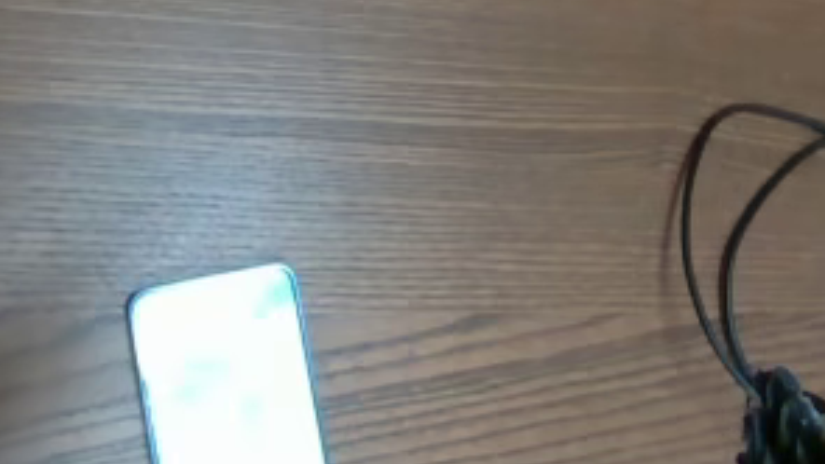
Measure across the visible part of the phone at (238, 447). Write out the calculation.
Physical size ≈ 7.3 cm
Edge pixels: (154, 462), (319, 433)
Size in pixels = √((319 - 154)² + (462 - 433)²) = 168 px
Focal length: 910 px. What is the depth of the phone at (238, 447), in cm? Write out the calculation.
Depth = focal length · physical size / size in pixels = 910 · 7.3 / 168 = 39.5 cm
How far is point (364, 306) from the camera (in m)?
0.434
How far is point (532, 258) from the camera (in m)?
0.469
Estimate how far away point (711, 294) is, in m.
0.500
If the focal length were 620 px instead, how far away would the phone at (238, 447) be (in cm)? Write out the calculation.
Depth = focal length · physical size / size in pixels = 620 · 7.3 / 168 = 26.9 cm
